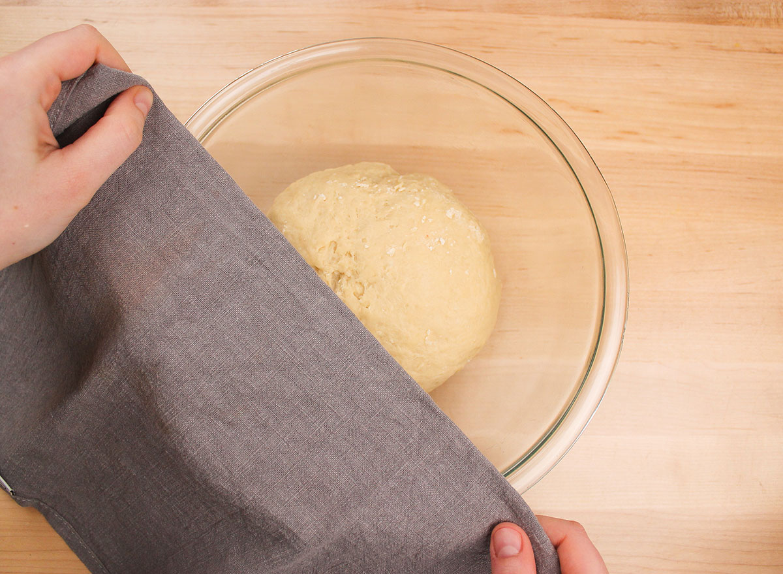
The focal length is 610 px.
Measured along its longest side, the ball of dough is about 12.7 cm.
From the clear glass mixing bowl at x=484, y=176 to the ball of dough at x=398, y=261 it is 9.5 cm.
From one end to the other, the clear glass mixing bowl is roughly 26.5 cm.
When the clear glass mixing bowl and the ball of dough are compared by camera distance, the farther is the clear glass mixing bowl.
